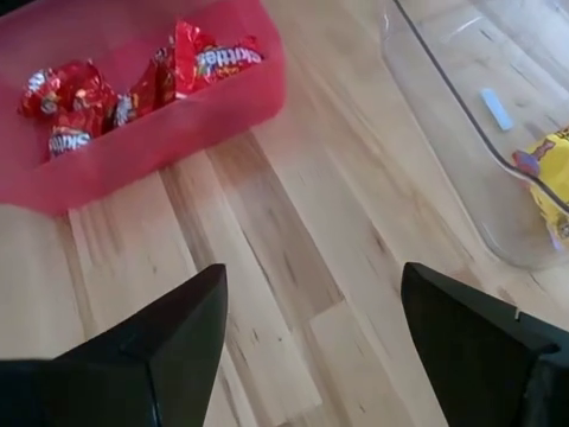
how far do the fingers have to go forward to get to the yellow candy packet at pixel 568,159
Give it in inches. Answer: 5.4 in
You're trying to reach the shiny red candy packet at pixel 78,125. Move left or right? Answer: Left
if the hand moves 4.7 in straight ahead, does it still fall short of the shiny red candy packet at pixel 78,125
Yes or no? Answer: Yes
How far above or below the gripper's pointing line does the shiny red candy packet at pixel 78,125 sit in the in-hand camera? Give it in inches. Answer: Up 0.4 in
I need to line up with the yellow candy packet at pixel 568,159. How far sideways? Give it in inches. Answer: Right 6.5 in
